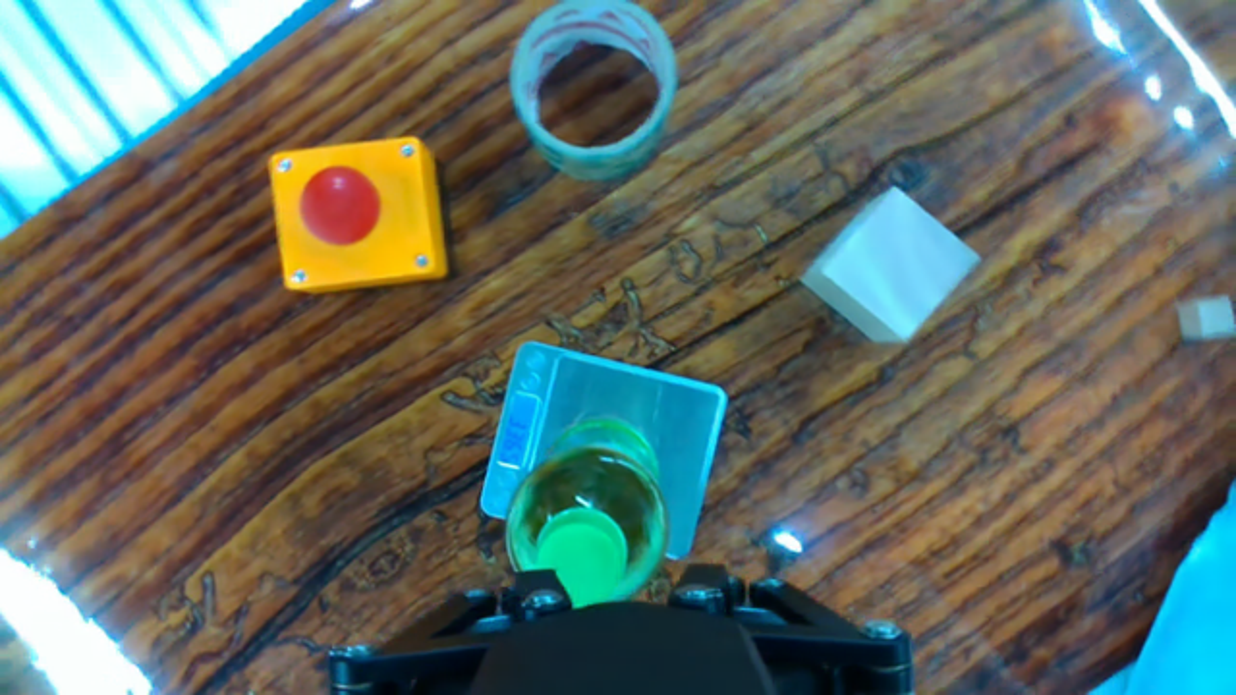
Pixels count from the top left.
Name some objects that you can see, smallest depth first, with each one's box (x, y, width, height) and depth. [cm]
green bottle: [506, 421, 162, 187], 30.0 cm
white cube: [803, 187, 178, 155], 46.0 cm
digital kitchen scale: [481, 342, 247, 218], 50.9 cm

